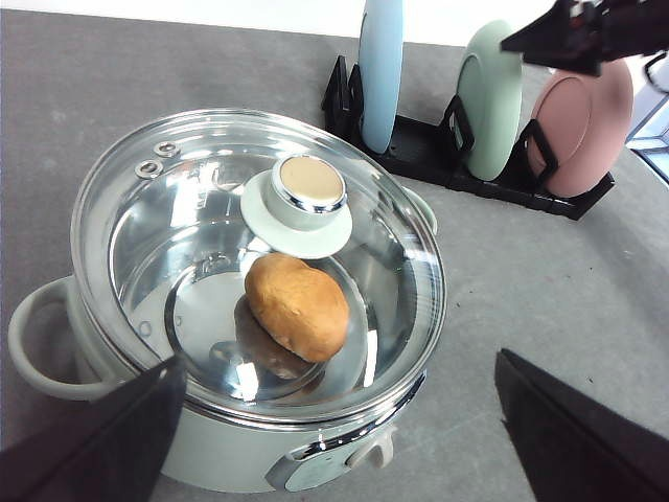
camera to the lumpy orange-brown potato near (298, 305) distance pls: 33.9 centimeters
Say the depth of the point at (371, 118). 55.3 centimeters
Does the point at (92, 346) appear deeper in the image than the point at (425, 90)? no
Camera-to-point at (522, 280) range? 60.2 centimeters
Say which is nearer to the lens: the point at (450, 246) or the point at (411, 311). the point at (411, 311)
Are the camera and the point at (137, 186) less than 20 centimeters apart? no
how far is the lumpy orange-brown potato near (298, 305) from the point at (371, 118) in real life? 29.5 centimeters
